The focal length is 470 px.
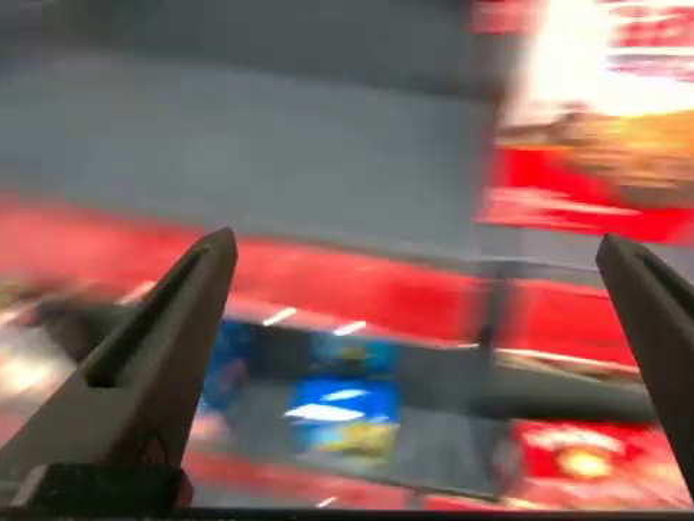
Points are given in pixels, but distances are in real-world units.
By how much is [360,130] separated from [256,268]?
112 mm

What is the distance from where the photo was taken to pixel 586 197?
212 mm

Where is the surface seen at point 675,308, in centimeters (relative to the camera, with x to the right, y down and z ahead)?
(6.6, 1.0, 8.9)

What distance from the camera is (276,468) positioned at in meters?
0.566

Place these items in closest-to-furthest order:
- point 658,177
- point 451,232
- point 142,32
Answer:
point 658,177 < point 451,232 < point 142,32

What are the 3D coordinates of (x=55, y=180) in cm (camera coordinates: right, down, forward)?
(-15.6, -4.3, 26.6)

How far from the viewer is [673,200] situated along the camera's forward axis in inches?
8.02

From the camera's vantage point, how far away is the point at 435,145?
0.282 m

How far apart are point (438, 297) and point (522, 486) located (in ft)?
1.102

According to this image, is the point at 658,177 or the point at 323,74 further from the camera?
the point at 323,74

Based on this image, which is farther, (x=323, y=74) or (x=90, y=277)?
(x=323, y=74)

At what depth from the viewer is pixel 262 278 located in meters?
0.245

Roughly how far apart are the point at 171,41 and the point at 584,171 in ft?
1.032

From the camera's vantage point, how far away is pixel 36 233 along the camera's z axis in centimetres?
25.7

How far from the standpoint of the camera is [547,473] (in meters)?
0.439

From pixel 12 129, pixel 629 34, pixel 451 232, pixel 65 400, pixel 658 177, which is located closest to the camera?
pixel 65 400

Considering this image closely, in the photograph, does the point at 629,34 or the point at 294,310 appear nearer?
the point at 629,34

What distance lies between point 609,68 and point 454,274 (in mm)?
109

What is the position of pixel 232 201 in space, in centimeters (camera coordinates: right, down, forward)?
(-6.0, -3.1, 25.3)

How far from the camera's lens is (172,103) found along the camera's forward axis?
312 mm

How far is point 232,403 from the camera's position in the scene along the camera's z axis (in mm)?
607

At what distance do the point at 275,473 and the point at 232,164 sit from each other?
1.399 feet

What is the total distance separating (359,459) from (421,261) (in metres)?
0.392
